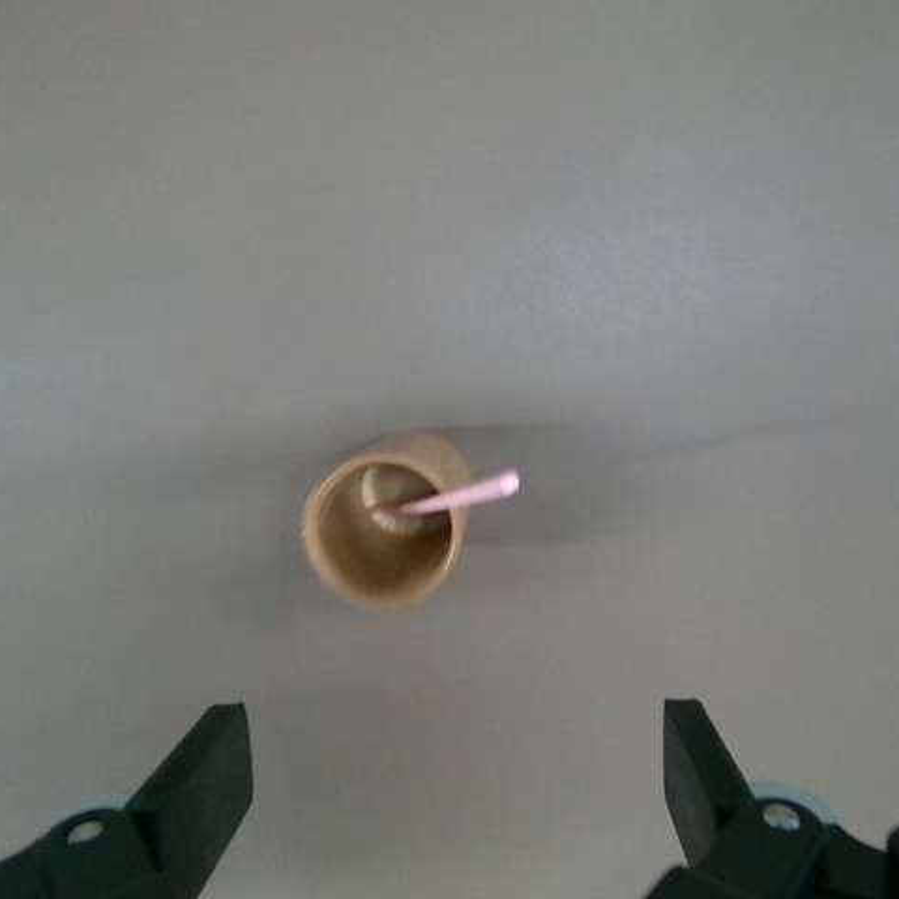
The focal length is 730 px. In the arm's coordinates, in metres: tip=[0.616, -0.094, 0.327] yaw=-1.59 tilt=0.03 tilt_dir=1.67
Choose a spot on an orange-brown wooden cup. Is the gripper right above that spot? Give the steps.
Orange-brown wooden cup: pixel (383, 532)
Where the gripper would land: (500, 481)
Gap right in the image ≈ -0.077 m
Gap up in the image ≈ -0.030 m
Image right, in the arm's axes = (cos(yaw), sin(yaw)) = (cos(-1.59), sin(-1.59)) = (-0.019, -1.000)
Image up, in the arm's axes = (-sin(yaw), cos(yaw)) = (1.000, -0.019)
Move = gap right * image right + gap up * image up = -0.077 * (-0.019, -1.000) + (-0.030) * (1.000, -0.019) = (-0.029, 0.078) m
Target = tip + move = (0.616, -0.094) + (-0.029, 0.078) = (0.587, -0.016) m
Length of the move = sqrt((-0.029)^2 + 0.078^2) = 0.083 m
Lined up (within 0.02 m)? 0.083 >= 0.02, so no
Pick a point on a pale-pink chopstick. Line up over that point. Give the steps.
Pale-pink chopstick: pixel (463, 493)
Where the gripper would land: (500, 481)
Gap right in the image ≈ -0.016 m
Gap up in the image ≈ 0.012 m
Image right, in the arm's axes = (cos(yaw), sin(yaw)) = (cos(-1.59), sin(-1.59)) = (-0.019, -1.000)
Image up, in the arm's axes = (-sin(yaw), cos(yaw)) = (1.000, -0.019)
Move = gap right * image right + gap up * image up = -0.016 * (-0.019, -1.000) + 0.012 * (1.000, -0.019) = (0.012, 0.016) m
Target = tip + move = (0.616, -0.094) + (0.012, 0.016) = (0.628, -0.078) m
Length of the move = sqrt(0.012^2 + 0.016^2) = 0.02000 m
Lined up before moving (within 0.02 m)? 0.02000 >= 0.02, so no
